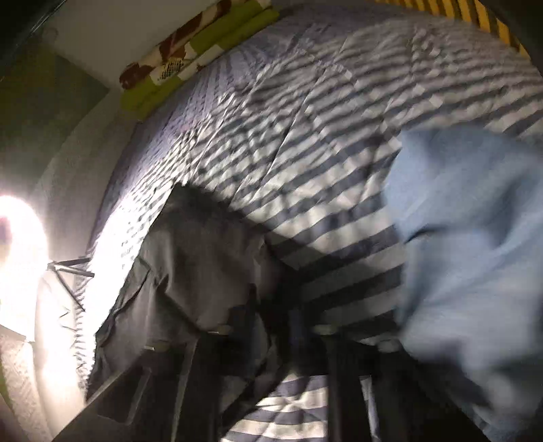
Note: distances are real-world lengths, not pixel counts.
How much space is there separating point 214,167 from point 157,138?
0.424m

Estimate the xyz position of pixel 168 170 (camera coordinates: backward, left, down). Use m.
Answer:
(-0.316, 0.176, -0.112)

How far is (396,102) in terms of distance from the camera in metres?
0.122

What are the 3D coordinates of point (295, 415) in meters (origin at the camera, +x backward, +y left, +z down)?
(-0.095, -0.014, 0.111)

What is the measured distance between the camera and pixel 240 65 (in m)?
0.396

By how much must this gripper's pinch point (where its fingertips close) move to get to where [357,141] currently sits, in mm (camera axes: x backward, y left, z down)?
(-1, -59, -104)

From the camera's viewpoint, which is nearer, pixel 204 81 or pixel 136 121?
pixel 204 81

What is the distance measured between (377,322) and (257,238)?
97 mm

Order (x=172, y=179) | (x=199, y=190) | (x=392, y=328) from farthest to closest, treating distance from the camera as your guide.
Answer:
(x=172, y=179) > (x=199, y=190) > (x=392, y=328)

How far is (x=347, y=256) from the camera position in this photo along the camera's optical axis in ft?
0.362

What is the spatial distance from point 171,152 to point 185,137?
0.137 feet

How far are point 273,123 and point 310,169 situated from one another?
3.36 inches

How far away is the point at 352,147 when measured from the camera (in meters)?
0.131

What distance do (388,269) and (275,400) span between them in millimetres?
105

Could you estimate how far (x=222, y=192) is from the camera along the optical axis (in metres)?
0.200

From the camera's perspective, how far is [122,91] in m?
0.632

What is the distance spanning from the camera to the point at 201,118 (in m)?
0.338

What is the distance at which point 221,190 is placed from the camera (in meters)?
0.202

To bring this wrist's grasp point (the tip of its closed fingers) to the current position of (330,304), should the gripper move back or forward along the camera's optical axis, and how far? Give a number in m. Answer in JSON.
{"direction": "back", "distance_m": 0.022}

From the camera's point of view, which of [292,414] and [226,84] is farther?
[226,84]

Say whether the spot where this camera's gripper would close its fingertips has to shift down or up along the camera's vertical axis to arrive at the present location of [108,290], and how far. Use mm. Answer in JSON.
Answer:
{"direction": "down", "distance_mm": 73}

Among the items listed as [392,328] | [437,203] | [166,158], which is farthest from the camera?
[166,158]

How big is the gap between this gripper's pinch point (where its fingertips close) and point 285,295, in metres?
0.009

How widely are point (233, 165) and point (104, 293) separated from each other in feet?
1.313

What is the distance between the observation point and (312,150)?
0.151 meters

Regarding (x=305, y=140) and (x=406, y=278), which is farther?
(x=305, y=140)

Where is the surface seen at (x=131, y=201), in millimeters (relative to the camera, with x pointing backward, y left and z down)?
(-391, 314, -79)
